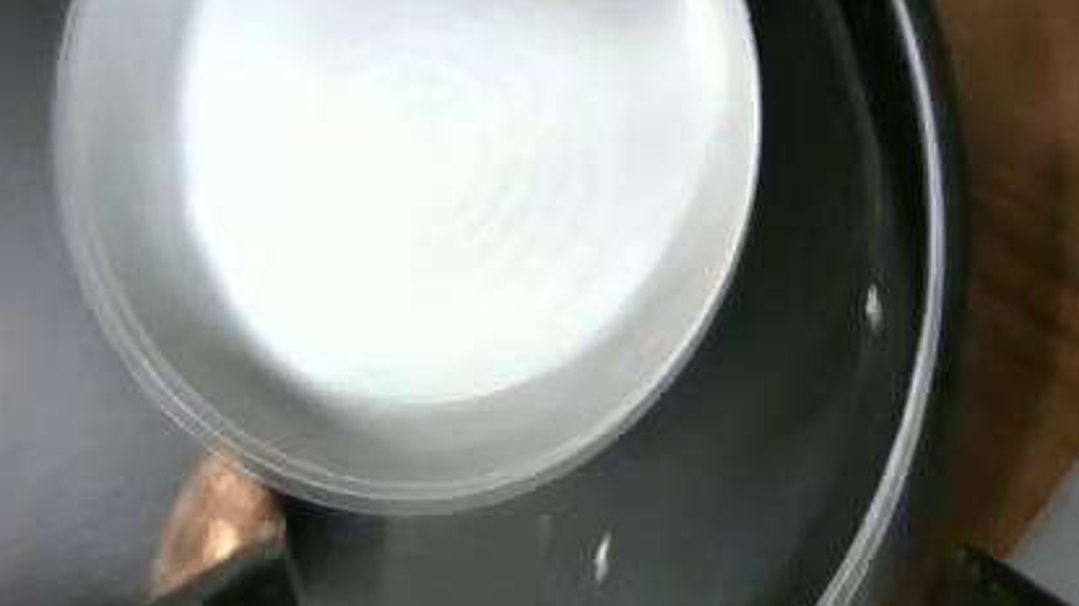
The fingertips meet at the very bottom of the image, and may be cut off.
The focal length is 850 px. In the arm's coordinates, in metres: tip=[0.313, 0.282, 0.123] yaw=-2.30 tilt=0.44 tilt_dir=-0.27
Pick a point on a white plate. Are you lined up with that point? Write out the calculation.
White plate: pixel (406, 66)
Going straight down, the gripper lands at: (714, 399)
Gap right in the picture ≈ -0.081 m
Gap up in the picture ≈ 0.085 m
Picture right, in the arm's axes = (cos(yaw), sin(yaw)) = (cos(-2.30), sin(-2.30)) = (-0.666, -0.746)
Picture up, in the arm's axes = (-sin(yaw), cos(yaw)) = (0.746, -0.666)
Move = gap right × picture right + gap up × picture up = -0.081 × (-0.666, -0.746) + 0.085 × (0.746, -0.666) = (0.117, 0.004) m
Target = tip + move = (0.313, 0.282) + (0.117, 0.004) = (0.430, 0.286) m
Length of the move = √(0.117² + 0.004²) = 0.117 m
Lined up (within 0.02 m)? 0.117 ≥ 0.02, so no
